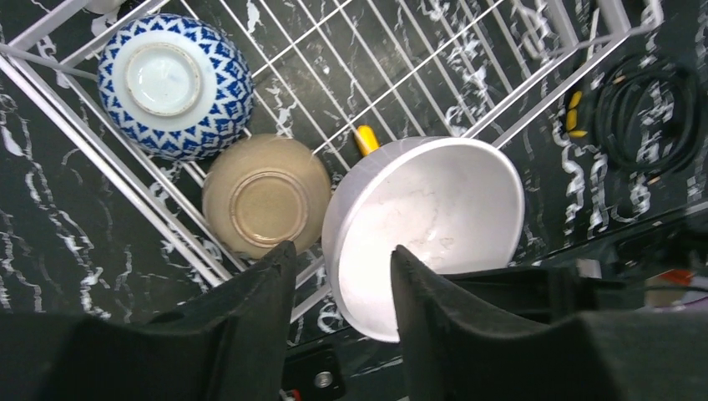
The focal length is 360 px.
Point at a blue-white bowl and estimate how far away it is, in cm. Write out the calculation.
Pixel: (175, 83)
Edges: (132, 139), (219, 32)
Apparent span = √((219 - 132)² + (139 - 32)²) = 138 px
Real span ≈ 10.3 cm
Distance from the camera = focal length · real span / apparent span = 360 · 10.3 / 138 = 26.9 cm
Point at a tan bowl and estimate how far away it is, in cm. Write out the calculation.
Pixel: (266, 194)
Edges: (251, 256), (280, 137)
Apparent span = √((280 - 251)² + (256 - 137)²) = 122 px
Real span ≈ 9.7 cm
Distance from the camera = focal length · real span / apparent span = 360 · 9.7 / 122 = 28.6 cm
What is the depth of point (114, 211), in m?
0.34
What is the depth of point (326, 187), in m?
0.30
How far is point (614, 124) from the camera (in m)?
0.46
